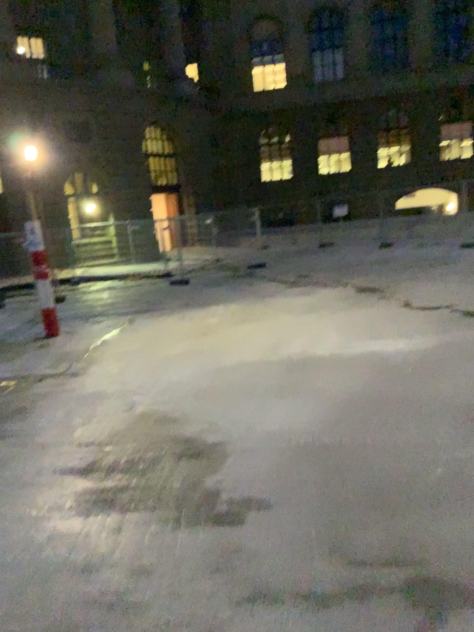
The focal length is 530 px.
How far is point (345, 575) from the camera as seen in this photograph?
7.78ft

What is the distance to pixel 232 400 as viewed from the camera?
4809 mm

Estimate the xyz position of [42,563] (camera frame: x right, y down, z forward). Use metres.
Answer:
(-0.99, 1.29, 2.68)

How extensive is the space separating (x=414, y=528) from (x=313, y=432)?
1.35m

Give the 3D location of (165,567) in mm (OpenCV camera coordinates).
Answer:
(-343, 1260, 2564)

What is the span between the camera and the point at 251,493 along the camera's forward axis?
3.16 meters

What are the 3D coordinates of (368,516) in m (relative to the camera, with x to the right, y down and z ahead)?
(0.71, 1.11, 2.81)

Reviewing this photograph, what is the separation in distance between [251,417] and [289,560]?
1878 mm

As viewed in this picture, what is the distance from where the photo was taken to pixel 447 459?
11.0ft

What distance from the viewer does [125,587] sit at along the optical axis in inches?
96.3

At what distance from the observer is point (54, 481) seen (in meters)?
3.58

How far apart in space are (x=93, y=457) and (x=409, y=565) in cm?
239

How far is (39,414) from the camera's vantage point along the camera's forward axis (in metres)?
4.86

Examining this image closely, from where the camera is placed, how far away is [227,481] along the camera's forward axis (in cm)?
335

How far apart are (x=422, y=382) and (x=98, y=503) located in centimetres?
300

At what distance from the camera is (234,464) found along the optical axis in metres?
3.57
